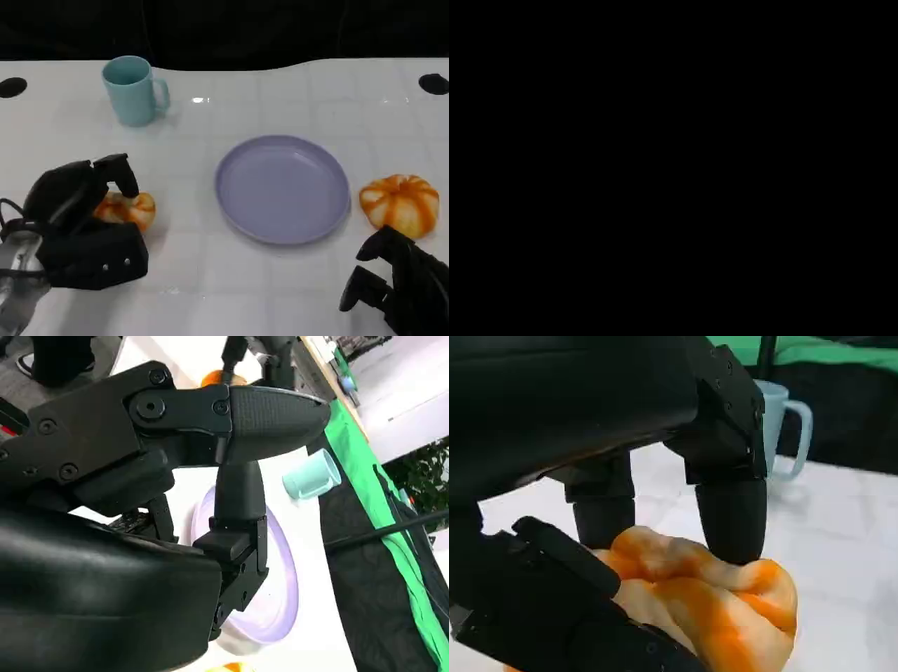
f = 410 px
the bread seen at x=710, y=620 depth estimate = 4.4 in
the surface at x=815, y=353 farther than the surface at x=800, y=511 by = 11.0 in
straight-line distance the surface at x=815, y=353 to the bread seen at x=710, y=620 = 24.8 in
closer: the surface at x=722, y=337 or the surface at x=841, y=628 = the surface at x=841, y=628
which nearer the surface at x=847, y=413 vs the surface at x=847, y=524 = the surface at x=847, y=524
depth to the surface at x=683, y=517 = 13.4 in
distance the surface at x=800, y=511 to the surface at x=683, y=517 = 4.3 in
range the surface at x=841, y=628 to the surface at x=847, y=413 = 19.3 in
